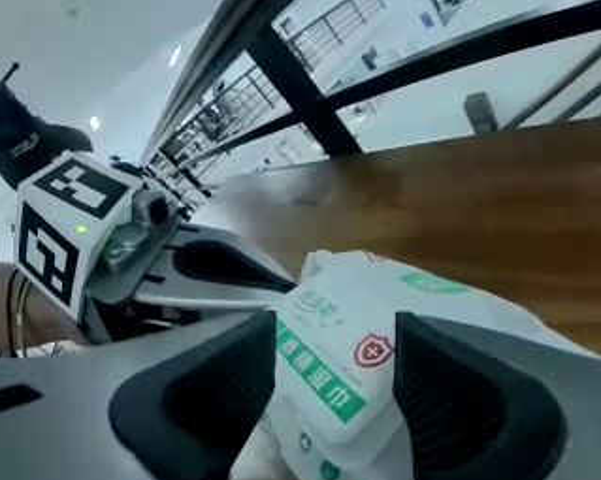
> Estimate the distance from the camera to the spot at (321, 211). Tell me briefly.
About 0.34 meters from the camera.
> The spot at (281, 147): more than 10 meters from the lens or not?
No.
> For this image, determine the depth of the spot at (132, 100). Tell me briefly.
About 4.69 meters from the camera.
> Who's closer to the camera, the spot at (196, 279) or the spot at (119, 132)? Tell me briefly.
The spot at (196, 279).
> Tell me the distance from the viewpoint to the spot at (274, 102). Tell me briefly.
Depth: 5.15 meters.
> distance from camera to the spot at (537, 181)? Answer in a sentence.
The spot at (537, 181) sits about 0.16 meters away.
